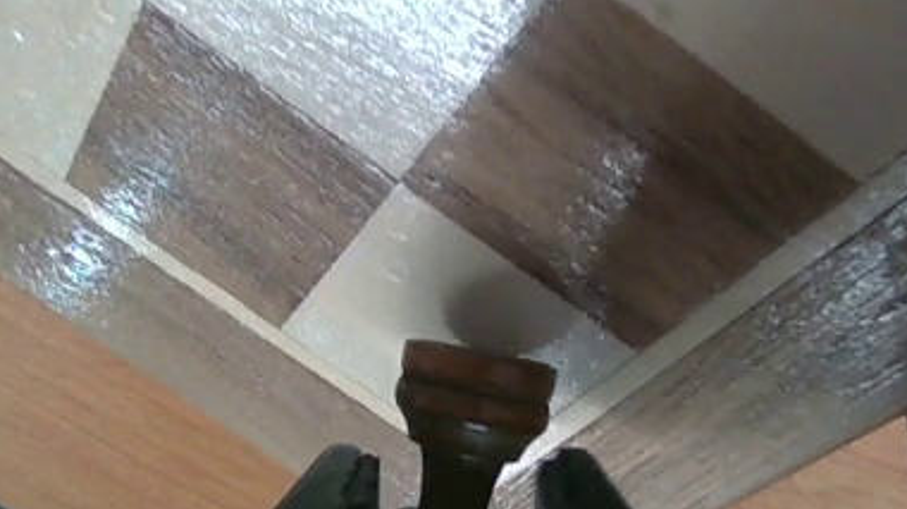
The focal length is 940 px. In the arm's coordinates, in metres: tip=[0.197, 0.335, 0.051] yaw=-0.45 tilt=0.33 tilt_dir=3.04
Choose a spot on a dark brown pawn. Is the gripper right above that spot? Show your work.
Dark brown pawn: at (471, 405)
Where the gripper would land: (467, 481)
Gap right in the image: about 0.001 m
Gap up in the image: about 0.010 m
Image right, in the arm's axes = (cos(yaw), sin(yaw)) = (cos(-0.45), sin(-0.45)) = (0.900, -0.435)
Image up, in the arm's axes = (-sin(yaw), cos(yaw)) = (0.435, 0.900)
Move = gap right * image right + gap up * image up = 0.001 * (0.900, -0.435) + 0.010 * (0.435, 0.900) = (0.005, 0.009) m
New position = tip + move = (0.197, 0.335) + (0.005, 0.009) = (0.202, 0.344) m
Length of the move = sqrt(0.005^2 + 0.009^2) = 0.010 m
Lined up (within 0.02 m)? 0.010 < 0.02, so yes
